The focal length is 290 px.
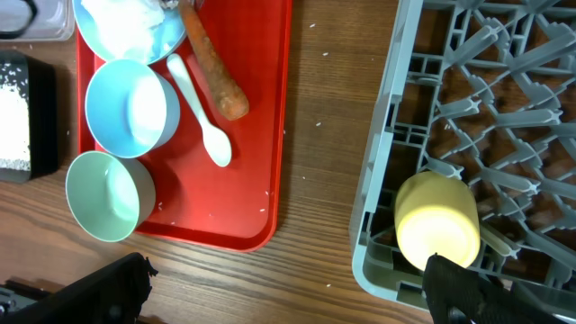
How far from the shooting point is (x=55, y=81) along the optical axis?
0.427 metres

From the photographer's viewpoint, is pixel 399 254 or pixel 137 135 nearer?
pixel 399 254

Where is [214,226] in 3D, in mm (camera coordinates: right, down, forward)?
(-93, 86, 384)

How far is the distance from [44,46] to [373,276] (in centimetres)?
54.0

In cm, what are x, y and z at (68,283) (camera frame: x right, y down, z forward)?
(-34.7, 19.7, 46.4)

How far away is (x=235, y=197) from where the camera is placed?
1.222 ft

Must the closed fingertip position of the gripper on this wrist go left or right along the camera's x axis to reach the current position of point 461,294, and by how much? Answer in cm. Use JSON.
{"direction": "right", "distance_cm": 4.6}

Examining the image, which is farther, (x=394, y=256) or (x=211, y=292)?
(x=211, y=292)

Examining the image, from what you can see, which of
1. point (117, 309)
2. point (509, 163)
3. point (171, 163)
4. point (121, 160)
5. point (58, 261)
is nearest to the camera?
point (117, 309)

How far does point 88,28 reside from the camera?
1.253 feet

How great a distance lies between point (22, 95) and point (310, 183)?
1.338 ft

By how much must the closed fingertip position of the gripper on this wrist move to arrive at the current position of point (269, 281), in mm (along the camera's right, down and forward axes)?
(-20, 120, 280)

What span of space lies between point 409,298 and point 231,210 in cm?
22.4

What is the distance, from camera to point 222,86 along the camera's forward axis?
32.5 cm

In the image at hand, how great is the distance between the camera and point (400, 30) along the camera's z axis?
23.3 centimetres

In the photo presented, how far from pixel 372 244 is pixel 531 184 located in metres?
0.149

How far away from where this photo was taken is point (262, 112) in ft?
1.160

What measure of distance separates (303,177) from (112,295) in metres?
0.284

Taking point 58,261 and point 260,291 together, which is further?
point 58,261

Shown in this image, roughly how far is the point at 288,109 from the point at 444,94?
168 millimetres

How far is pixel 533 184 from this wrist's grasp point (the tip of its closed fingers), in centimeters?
21.8

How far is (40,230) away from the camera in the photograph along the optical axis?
469 mm

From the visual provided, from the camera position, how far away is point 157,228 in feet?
1.312

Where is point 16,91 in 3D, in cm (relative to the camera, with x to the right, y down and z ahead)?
(-37.0, -9.6, 39.9)

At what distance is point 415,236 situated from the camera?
22.2cm

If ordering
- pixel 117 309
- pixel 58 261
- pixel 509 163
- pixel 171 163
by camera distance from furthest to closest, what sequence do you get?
pixel 58 261
pixel 171 163
pixel 509 163
pixel 117 309

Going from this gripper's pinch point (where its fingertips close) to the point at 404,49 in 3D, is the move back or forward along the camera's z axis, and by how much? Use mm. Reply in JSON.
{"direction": "forward", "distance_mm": 123}
